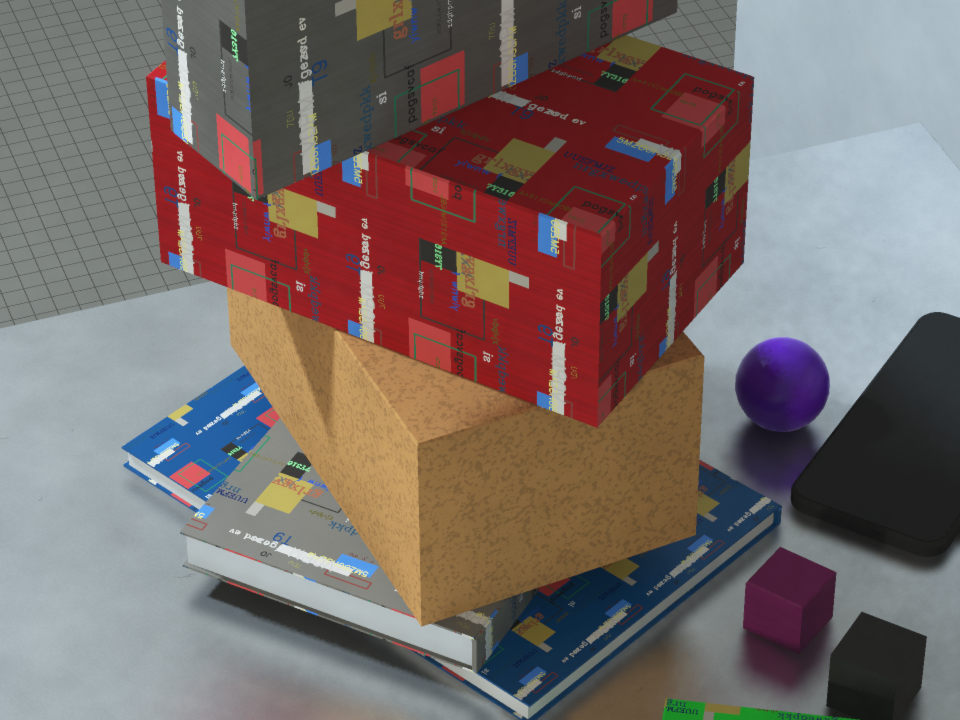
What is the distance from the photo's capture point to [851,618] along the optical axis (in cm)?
132.4

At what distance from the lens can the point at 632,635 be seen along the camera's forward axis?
1315 mm

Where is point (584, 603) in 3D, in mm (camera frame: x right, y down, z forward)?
(41, 96, 1315)

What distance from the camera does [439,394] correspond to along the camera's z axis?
48.90 inches

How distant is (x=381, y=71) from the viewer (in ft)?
3.913

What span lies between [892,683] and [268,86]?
330 mm

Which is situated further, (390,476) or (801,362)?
(801,362)

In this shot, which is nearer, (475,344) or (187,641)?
(475,344)

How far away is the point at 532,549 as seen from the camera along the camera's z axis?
128.0 centimetres

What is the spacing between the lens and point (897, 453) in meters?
1.388

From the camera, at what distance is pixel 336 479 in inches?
52.17

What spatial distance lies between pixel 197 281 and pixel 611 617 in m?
1.510

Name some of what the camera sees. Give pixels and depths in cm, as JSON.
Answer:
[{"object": "phone", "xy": [897, 449], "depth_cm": 139.0}, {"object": "block", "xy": [789, 600], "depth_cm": 129.4}]

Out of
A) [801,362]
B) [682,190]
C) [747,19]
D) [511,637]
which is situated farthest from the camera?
[747,19]

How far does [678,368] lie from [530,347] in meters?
0.068

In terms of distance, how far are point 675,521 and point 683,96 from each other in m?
0.175

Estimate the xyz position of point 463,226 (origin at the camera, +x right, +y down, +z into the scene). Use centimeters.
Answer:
(-0.6, -4.8, 120.4)

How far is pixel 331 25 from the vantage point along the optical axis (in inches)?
45.87
